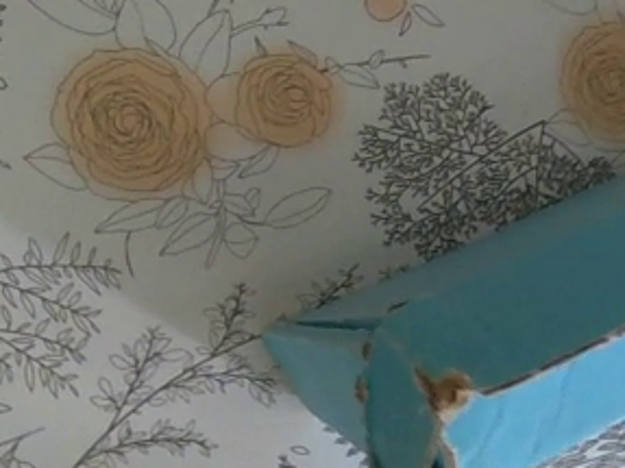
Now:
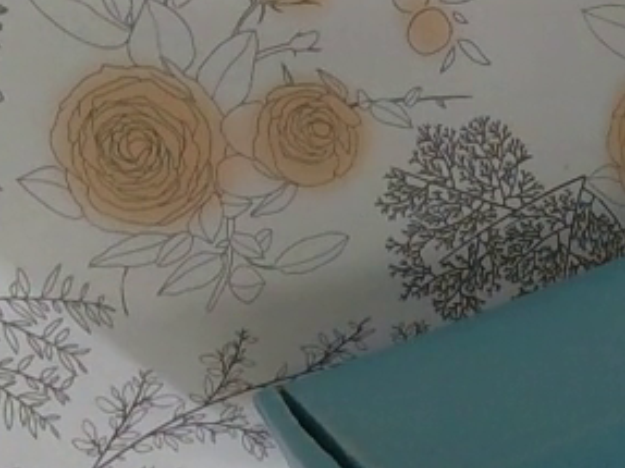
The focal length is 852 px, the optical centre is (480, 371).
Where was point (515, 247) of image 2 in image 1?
[486, 190]
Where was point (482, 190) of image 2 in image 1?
[449, 140]
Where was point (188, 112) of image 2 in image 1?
[174, 86]
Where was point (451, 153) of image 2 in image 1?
[417, 108]
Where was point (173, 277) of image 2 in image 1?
[172, 238]
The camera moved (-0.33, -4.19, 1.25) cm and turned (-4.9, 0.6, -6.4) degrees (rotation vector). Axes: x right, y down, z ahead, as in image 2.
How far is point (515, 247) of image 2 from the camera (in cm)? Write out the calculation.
In image 1: (486, 190)
Lens distortion: small
Without the rotation = (486, 190) rotated by (4.9, -0.6, 6.4) degrees = (502, 114)
Disparity in y = 114 - 247 = -133 px
Pixels from centre = 114 - 371 = -257 px
Depth = (focal length × move down - pixels from centre × move ahead) / disparity = (852 × (-4.19) - (-257) × 1.25) / (-133) = (-3569.88 - (-321.25)) / (-133) = -3248.63 / (-133) = 24.4 cm
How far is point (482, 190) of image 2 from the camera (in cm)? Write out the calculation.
In image 1: (449, 140)
Lens distortion: small
Without the rotation = (449, 140) rotated by (4.9, -0.6, 6.4) degrees = (470, 57)
Disparity in y = 57 - 190 = -133 px
Pixels from centre = 57 - 371 = -314 px
Depth = (focal length × move down - pixels from centre × move ahead) / disparity = (852 × (-4.19) - (-314) × 1.25) / (-133) = (-3569.88 - (-392.5)) / (-133) = -3177.38 / (-133) = 23.9 cm
